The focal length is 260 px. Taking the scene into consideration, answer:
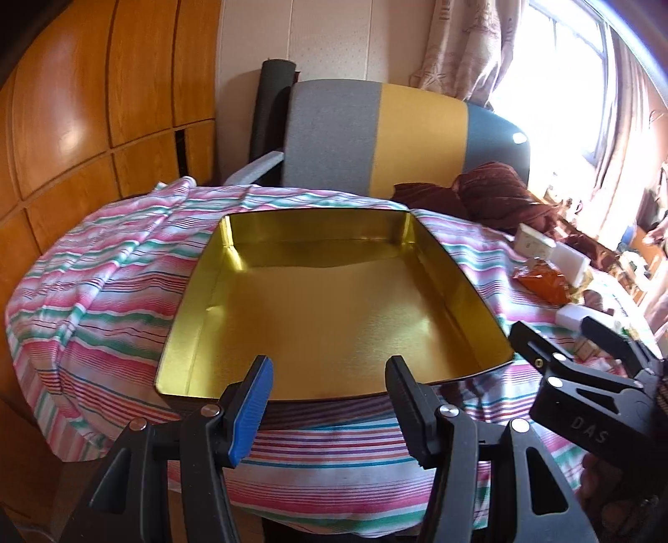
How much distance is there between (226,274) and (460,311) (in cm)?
28.2

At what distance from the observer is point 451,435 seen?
6.3 centimetres

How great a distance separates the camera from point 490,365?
195mm

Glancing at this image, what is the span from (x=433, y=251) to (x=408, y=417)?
0.265 metres

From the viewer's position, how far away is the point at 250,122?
3.675ft

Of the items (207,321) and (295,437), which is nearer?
(295,437)

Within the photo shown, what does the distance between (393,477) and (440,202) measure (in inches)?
23.52

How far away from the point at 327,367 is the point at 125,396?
19.7cm

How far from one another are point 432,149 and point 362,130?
0.957 feet

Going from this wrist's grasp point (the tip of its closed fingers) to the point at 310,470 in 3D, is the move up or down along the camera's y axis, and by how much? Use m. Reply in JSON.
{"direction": "down", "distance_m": 0.092}

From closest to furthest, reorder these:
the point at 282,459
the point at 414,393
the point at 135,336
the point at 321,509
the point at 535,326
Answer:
the point at 414,393 < the point at 321,509 < the point at 282,459 < the point at 135,336 < the point at 535,326

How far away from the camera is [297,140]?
0.927 metres

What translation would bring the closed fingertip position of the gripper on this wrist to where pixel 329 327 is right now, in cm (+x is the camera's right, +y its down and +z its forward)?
(0.1, 0.0, 12.2)

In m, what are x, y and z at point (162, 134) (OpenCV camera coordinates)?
(-0.692, -0.655, 0.751)

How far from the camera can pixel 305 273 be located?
0.314 metres

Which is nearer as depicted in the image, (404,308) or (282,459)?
(282,459)

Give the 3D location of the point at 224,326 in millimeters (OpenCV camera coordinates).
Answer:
(-106, 35, 244)

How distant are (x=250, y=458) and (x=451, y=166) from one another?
3.678 feet

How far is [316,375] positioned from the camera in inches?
8.34

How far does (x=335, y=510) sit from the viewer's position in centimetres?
12.8

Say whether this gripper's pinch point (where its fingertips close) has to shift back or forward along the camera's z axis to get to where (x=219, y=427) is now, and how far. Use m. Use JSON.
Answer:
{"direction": "back", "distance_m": 0.061}

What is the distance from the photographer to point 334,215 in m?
0.355

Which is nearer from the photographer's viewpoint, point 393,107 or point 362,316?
point 362,316

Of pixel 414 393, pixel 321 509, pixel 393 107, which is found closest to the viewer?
pixel 414 393

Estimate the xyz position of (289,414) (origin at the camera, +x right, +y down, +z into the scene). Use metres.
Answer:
(-0.026, 0.080, 0.153)

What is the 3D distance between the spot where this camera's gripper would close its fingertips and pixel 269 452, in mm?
96

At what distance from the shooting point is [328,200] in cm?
49.1
